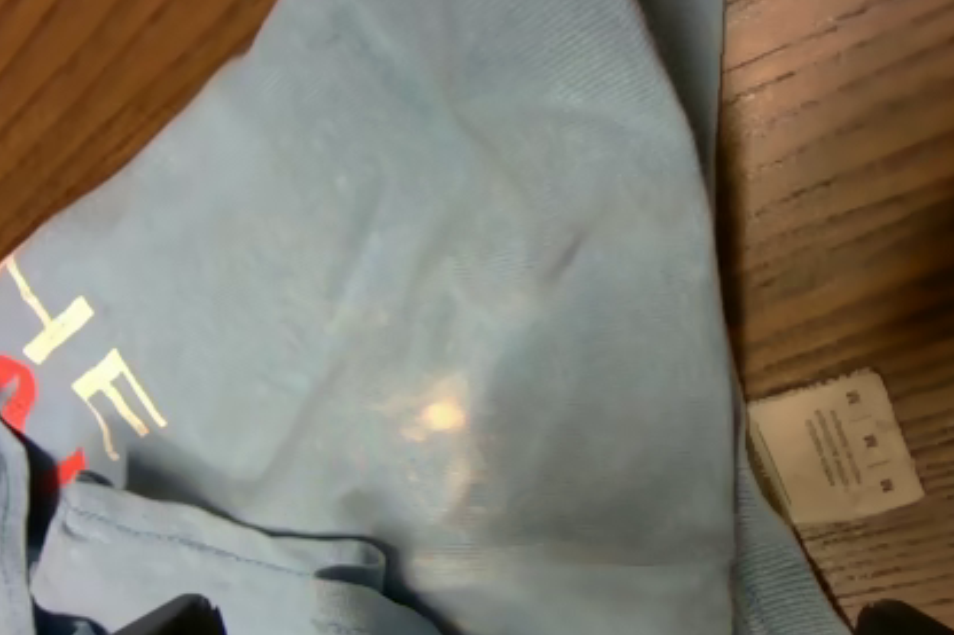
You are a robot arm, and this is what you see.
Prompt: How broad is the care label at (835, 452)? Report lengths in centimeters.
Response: 2.6

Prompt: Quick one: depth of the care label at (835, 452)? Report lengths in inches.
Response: 5.4

